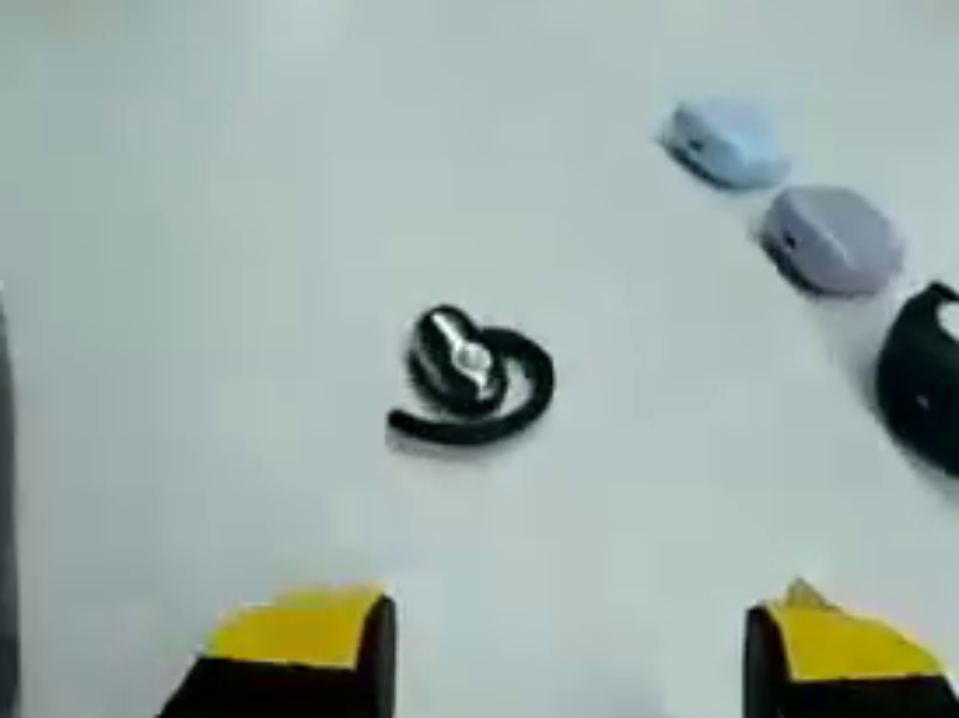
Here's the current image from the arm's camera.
Does the grey case at (827, 236) measure under 1.1 inches across? Yes or no? No
Camera stays still; the grey case at (827, 236) moves. Right or left to be horizontally centred? Left
